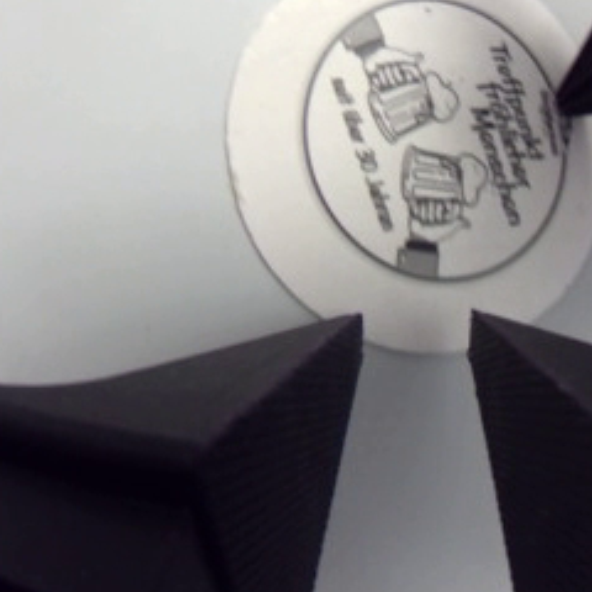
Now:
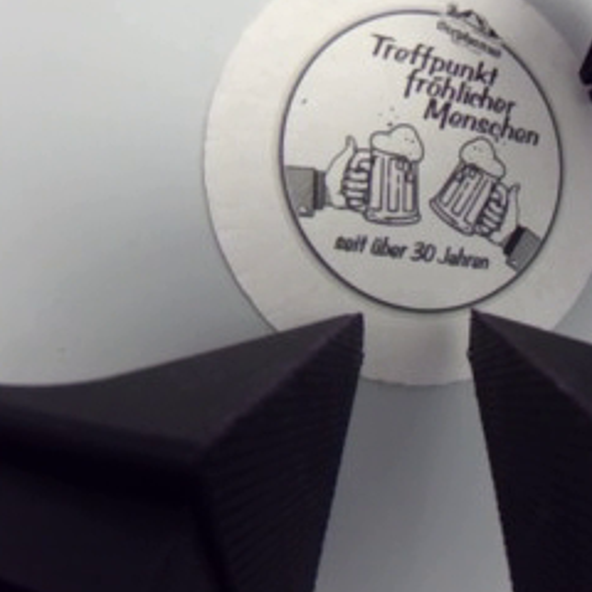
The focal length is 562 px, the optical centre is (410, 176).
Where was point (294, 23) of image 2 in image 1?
[310, 18]
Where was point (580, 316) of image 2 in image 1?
[578, 312]
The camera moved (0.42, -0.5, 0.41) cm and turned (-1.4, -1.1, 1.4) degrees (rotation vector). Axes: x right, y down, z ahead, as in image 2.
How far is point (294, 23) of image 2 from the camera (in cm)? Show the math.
Match in image 1: (310, 18)
Lens distortion: too large to triangulate
Depth ≈ 12.1 cm
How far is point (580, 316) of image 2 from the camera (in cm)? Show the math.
Match in image 1: (578, 312)
Lens distortion: too large to triangulate
Depth ≈ 14.0 cm
